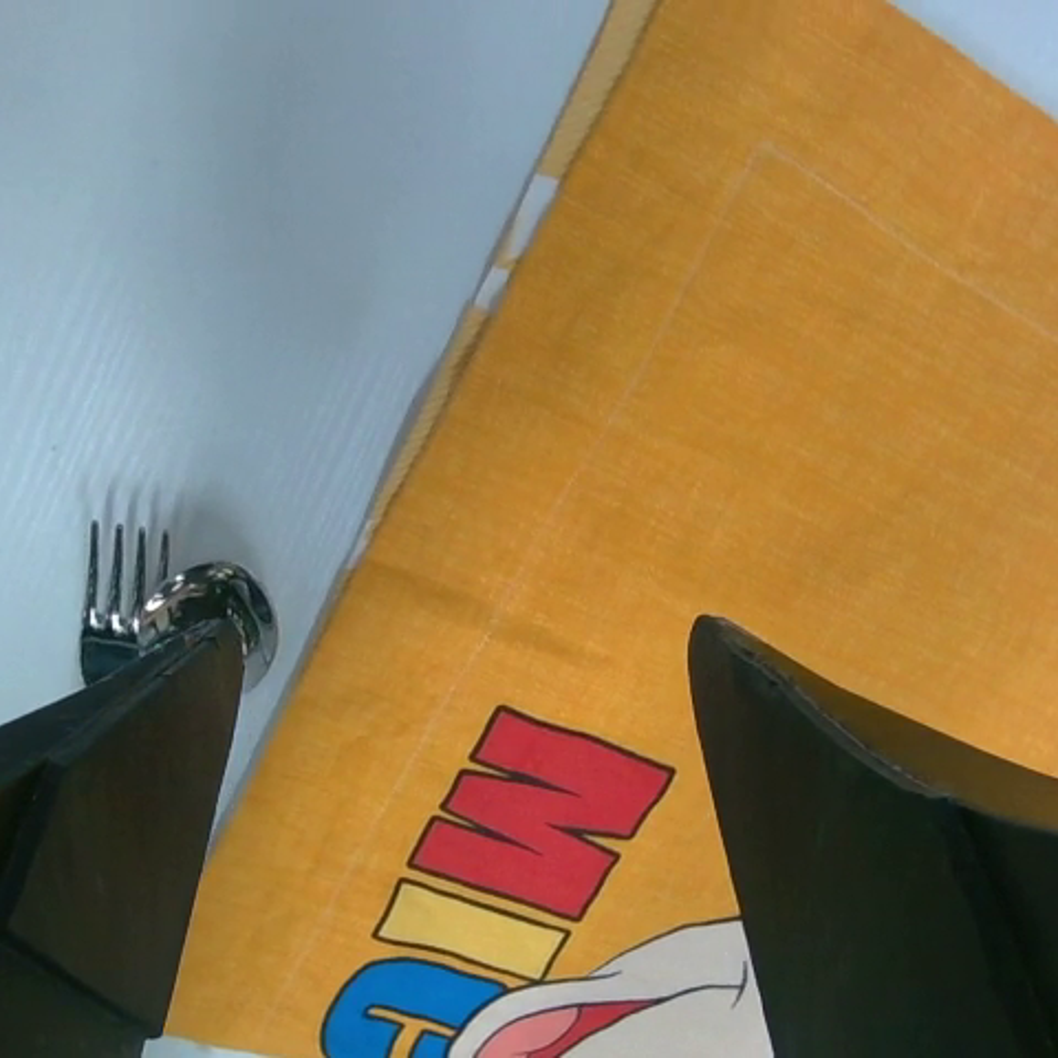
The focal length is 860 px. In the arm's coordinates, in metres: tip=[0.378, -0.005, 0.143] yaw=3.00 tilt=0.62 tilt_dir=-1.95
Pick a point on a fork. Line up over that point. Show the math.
Fork: pixel (109, 627)
Where the gripper would land: (402, 487)
Gap right in the picture ≈ -0.094 m
Gap up in the picture ≈ -0.042 m
Picture right, in the arm's axes = (cos(yaw), sin(yaw)) = (cos(3.00), sin(3.00)) = (-0.990, 0.141)
Picture up, in the arm's axes = (-sin(yaw), cos(yaw)) = (-0.141, -0.990)
Move = gap right × picture right + gap up × picture up = -0.094 × (-0.990, 0.141) + (-0.042) × (-0.141, -0.990) = (0.099, 0.028) m
Target = tip + move = (0.378, -0.005) + (0.099, 0.028) = (0.477, 0.023) m
Length of the move = √(0.099² + 0.028²) = 0.103 m
Already lined up (within 0.02 m)? 0.103 ≥ 0.02, so no
